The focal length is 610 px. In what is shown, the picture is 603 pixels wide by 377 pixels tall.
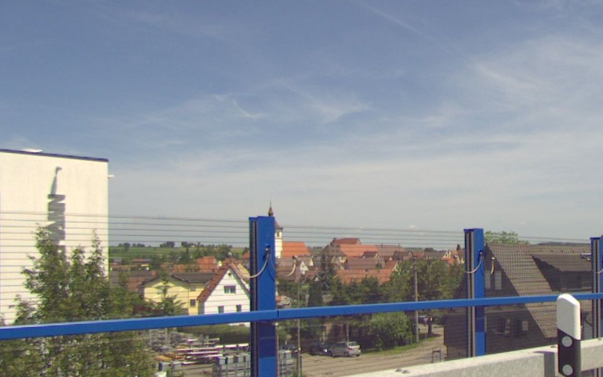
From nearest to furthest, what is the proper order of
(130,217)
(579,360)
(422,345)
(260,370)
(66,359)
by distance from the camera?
(130,217) < (66,359) < (579,360) < (260,370) < (422,345)

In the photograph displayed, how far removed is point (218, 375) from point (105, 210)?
16.1m

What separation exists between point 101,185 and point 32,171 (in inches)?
157

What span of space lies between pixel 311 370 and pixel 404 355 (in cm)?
1049

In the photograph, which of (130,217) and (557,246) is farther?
(557,246)

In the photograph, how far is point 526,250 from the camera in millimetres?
39552

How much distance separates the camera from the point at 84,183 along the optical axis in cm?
4080

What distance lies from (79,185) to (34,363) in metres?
27.0

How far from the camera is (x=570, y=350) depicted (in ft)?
112

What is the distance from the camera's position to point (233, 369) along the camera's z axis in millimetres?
49534

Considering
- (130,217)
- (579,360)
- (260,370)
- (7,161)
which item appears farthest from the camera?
(260,370)

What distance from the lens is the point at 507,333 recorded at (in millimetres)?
37565

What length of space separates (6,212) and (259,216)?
38.5m

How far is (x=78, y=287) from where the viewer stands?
15.5 m

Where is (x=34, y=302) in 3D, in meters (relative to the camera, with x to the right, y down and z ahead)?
(-6.40, 2.69, 15.52)

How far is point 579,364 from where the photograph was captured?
3203cm

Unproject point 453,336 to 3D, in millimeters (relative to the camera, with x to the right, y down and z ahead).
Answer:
(10930, 10170, 42230)

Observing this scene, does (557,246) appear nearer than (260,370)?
Yes

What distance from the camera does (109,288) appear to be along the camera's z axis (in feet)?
134

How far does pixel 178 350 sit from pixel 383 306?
6127cm

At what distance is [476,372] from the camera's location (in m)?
38.7

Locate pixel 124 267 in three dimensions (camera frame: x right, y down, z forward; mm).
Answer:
(-4582, 2014, 16637)

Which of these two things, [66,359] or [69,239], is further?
[69,239]
